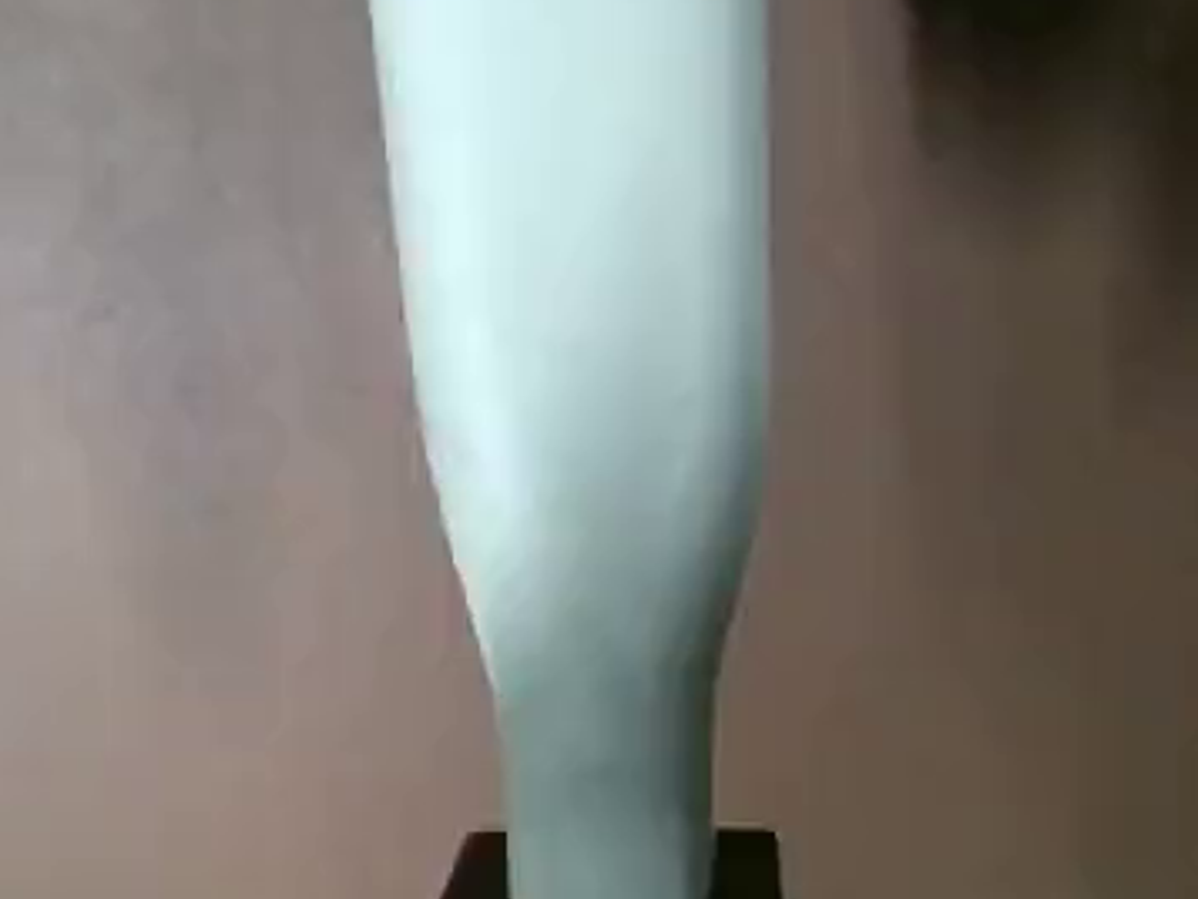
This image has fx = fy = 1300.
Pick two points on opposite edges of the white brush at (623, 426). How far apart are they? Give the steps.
Physical size ≈ 3.1 cm
Endpoints: (423, 431), (762, 424)
Size in the image = √((762 - 423)² + (431 - 424)²) = 339 px
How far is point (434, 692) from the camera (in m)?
0.320
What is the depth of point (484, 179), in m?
0.107
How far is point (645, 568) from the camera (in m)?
0.117
